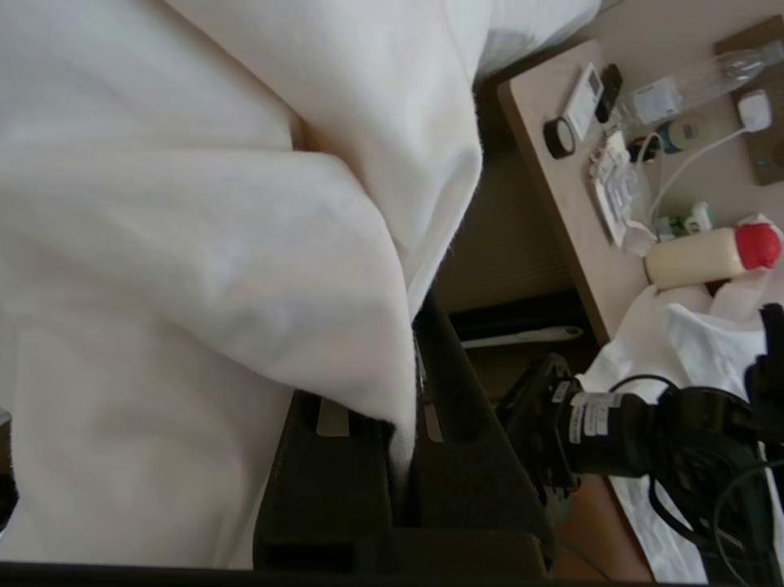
- teleop here, will the bottle at x=709, y=254 fit between the pads at 3 cm open?
- No.
- Kindly provide the distance between the nightstand at x=563, y=204 and the bottle at x=709, y=254. Report lengths in cm.
- ~29.9 cm.
- Out of the nightstand at x=563, y=204 and the bottle at x=709, y=254, which is closer in?
- The nightstand.
